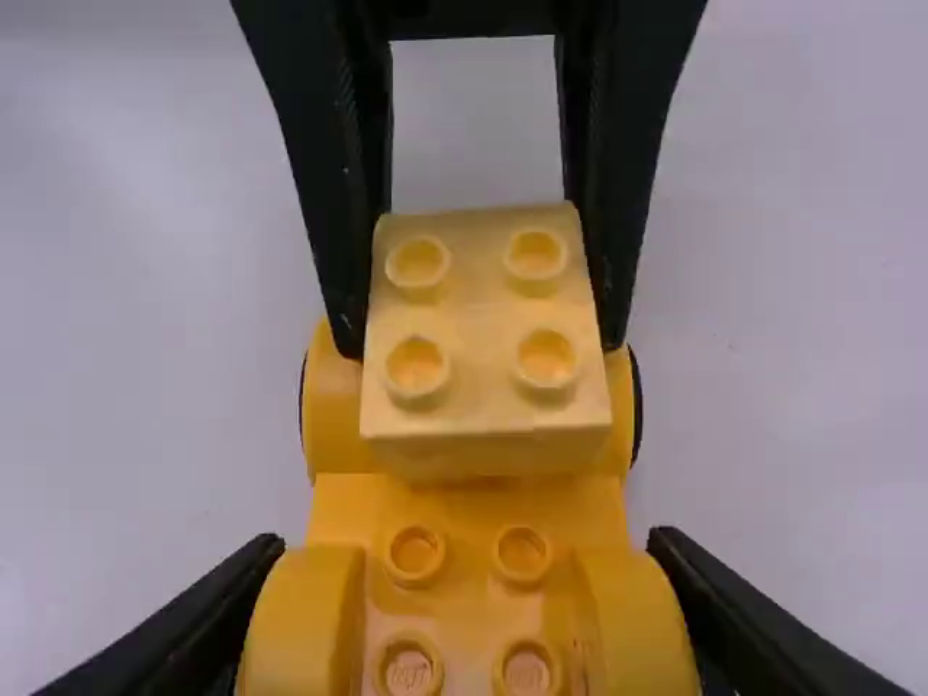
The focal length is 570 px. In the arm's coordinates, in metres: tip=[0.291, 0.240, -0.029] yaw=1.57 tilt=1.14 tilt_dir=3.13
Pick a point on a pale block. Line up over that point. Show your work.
Pale block: pixel (482, 326)
Where the gripper would land: (470, 563)
Offset right in the picture ≈ 0.002 m
Offset up in the picture ≈ 0.023 m
Picture right, in the arm's axes = (cos(yaw), sin(yaw)) = (cos(1.57), sin(1.57)) = (0.001, 1.000)
Picture up, in the arm's axes = (-sin(yaw), cos(yaw)) = (-1.000, 0.001)
Move = offset right * picture right + offset up * picture up = 0.002 * (0.001, 1.000) + 0.023 * (-1.000, 0.001) = (-0.023, 0.002) m
Target = tip + move = (0.291, 0.240) + (-0.023, 0.002) = (0.268, 0.242) m
Length of the move = sqrt((-0.023)^2 + 0.002^2) = 0.023 m
Lined up before the move (within 0.02 m)? 0.023 >= 0.02, so no
